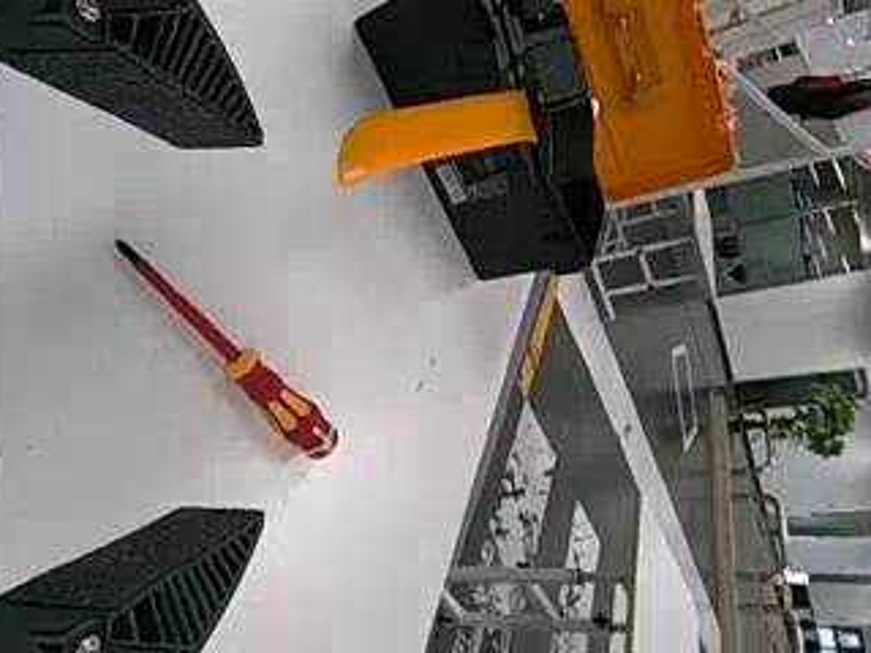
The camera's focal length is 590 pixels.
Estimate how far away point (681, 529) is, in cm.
499.3
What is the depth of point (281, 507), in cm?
42.2
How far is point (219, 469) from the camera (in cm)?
38.3
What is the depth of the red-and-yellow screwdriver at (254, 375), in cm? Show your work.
Real span: about 19.1 cm
Edge pixels: (119, 240), (328, 449)
Span in pixels = sqrt((328 - 119)^2 + (449 - 240)^2) = 296 px
Distance from the camera = focal length * real span / span in pixels = 590 * 19.1 / 296 = 38.1 cm
